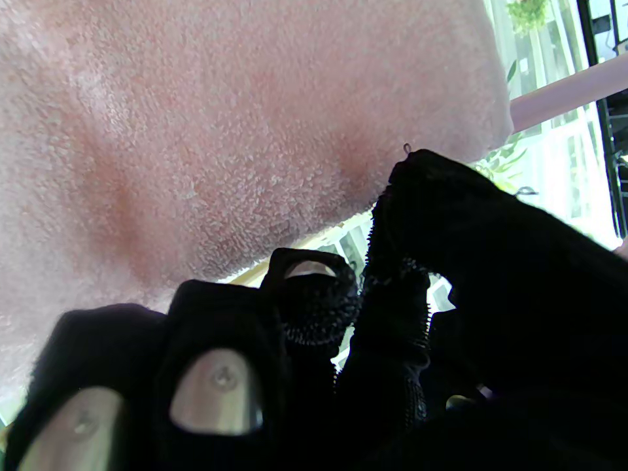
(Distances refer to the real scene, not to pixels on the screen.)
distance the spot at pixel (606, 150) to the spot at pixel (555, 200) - 0.16 m
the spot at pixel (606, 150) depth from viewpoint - 0.83 m
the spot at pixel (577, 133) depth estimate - 0.79 m
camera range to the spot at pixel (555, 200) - 0.82 m
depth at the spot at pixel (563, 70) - 0.74 m
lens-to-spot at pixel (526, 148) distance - 0.76 m
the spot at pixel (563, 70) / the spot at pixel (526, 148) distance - 0.16 m
